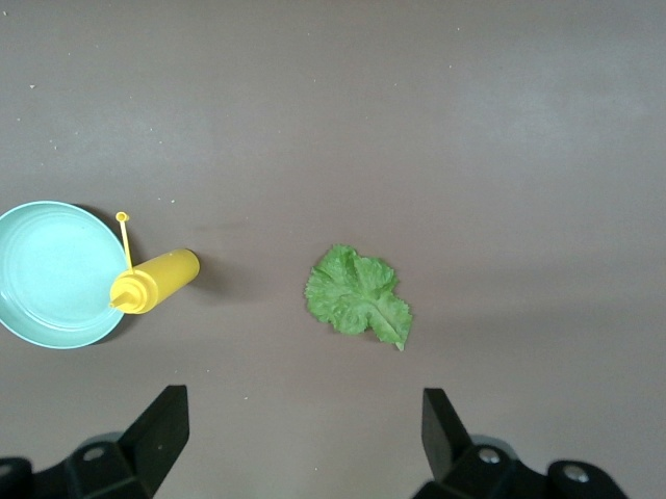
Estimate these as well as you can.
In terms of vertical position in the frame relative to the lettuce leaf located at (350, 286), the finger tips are further down.
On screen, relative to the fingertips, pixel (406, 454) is lower.
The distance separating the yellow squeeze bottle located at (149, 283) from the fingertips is 304 mm.
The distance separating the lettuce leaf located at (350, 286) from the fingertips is 378 mm.
